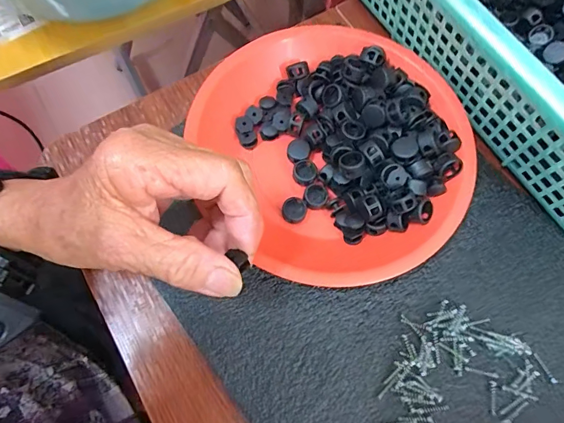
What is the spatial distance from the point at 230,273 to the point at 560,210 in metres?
0.237

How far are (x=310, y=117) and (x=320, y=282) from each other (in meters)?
0.126

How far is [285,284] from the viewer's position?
258mm

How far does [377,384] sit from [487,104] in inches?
8.07

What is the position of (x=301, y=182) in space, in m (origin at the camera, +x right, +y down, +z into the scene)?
(0.014, -0.021, 0.273)

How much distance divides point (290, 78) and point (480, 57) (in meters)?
0.132

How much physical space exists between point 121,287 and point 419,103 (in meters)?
0.245

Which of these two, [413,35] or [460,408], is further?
[413,35]

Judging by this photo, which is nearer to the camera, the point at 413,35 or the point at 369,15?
the point at 413,35

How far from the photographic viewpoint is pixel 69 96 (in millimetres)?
604

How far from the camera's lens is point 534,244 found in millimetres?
271

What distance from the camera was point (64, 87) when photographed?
58.5cm

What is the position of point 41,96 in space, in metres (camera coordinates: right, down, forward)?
(-0.375, -0.179, 0.595)

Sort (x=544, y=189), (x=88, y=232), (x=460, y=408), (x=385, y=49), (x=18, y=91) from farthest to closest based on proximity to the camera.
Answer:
(x=18, y=91) > (x=385, y=49) > (x=544, y=189) > (x=460, y=408) > (x=88, y=232)

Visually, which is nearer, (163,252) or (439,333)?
(163,252)

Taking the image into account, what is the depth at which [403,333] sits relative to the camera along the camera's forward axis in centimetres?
24.9

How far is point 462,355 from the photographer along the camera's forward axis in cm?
24.4

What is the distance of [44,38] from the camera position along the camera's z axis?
392 millimetres

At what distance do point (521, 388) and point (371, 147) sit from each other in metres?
0.177

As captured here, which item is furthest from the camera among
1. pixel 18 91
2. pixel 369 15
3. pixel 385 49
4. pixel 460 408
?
pixel 18 91

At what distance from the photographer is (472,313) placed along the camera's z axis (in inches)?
9.98

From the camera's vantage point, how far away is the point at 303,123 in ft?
0.937

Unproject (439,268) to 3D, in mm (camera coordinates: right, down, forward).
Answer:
(109, 39, 264)
